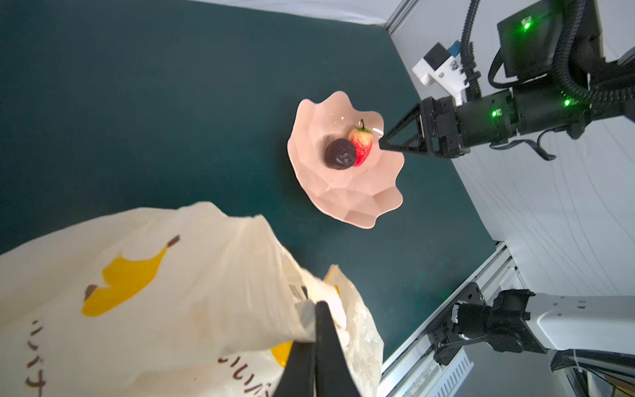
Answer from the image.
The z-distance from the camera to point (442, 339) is forty-three centimetres.
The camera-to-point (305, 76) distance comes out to forty-nine centimetres.
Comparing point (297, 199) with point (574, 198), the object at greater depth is point (574, 198).
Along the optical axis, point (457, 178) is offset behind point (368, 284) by twenty-two centimetres.
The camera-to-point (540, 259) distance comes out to fifty-seven centimetres.
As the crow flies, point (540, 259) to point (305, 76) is seventy-three centimetres.
